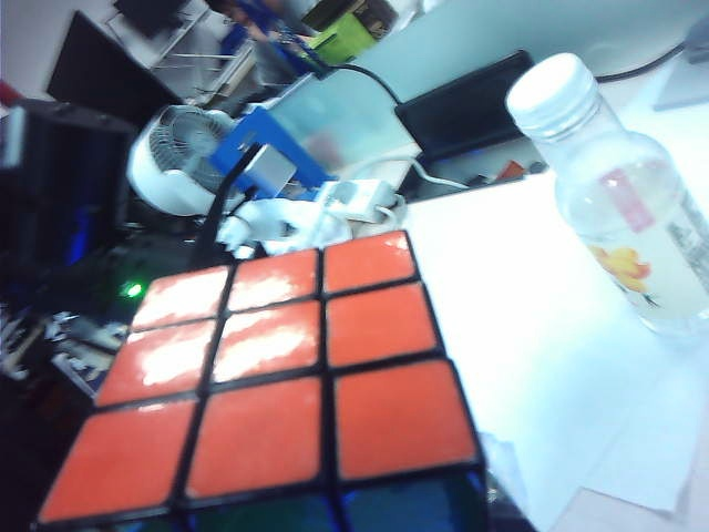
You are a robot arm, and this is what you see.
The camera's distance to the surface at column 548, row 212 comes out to 49.9 centimetres.
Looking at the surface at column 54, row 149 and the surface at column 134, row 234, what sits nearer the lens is the surface at column 54, row 149.
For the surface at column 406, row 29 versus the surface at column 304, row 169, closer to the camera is the surface at column 406, row 29.
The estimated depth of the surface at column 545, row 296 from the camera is 43.9 centimetres.
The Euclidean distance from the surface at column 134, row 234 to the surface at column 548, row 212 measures 37.8 centimetres.
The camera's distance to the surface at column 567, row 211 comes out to 29.1 centimetres.
